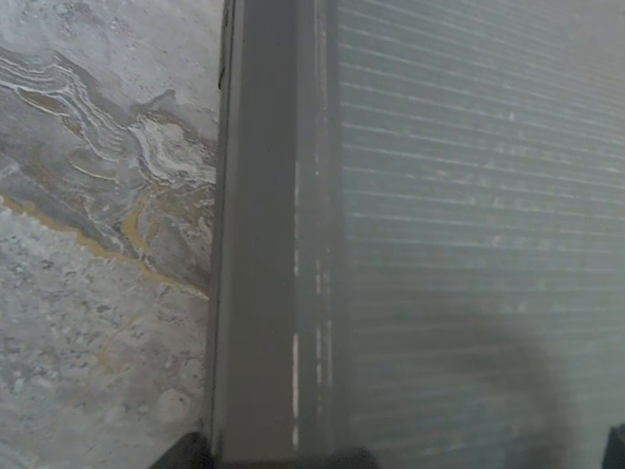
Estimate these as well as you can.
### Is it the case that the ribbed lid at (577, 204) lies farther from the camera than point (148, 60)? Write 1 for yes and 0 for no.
0

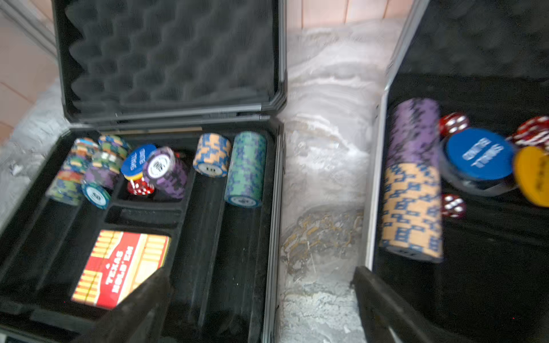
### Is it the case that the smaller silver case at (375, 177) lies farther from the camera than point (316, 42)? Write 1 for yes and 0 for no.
0

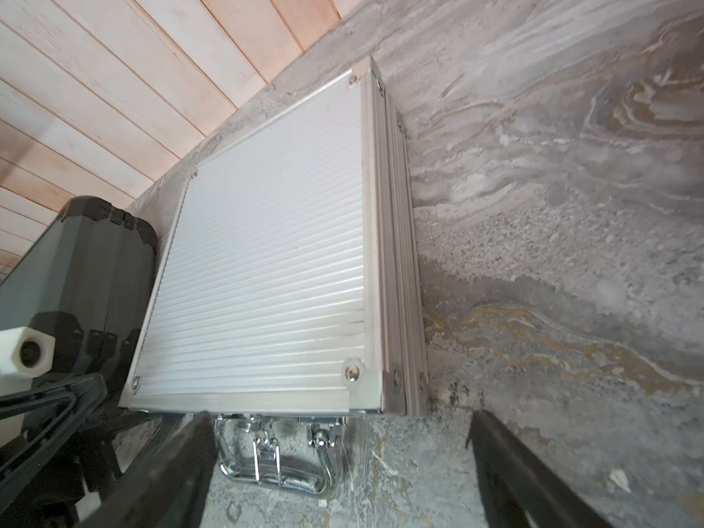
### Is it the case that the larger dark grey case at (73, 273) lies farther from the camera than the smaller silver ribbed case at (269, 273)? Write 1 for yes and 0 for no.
1

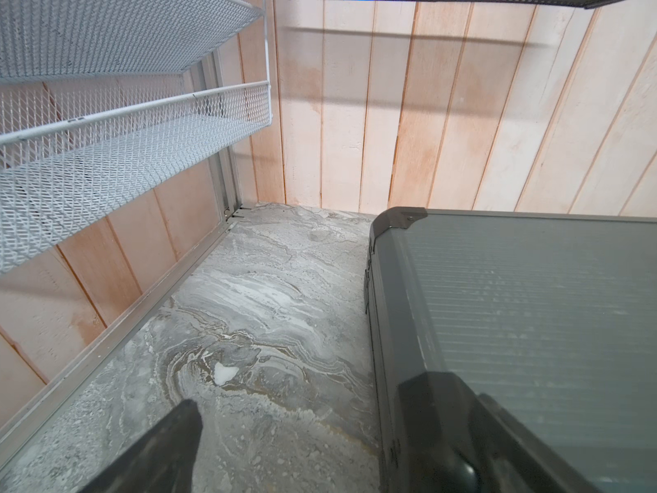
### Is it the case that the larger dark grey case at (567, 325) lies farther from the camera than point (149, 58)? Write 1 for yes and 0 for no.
0

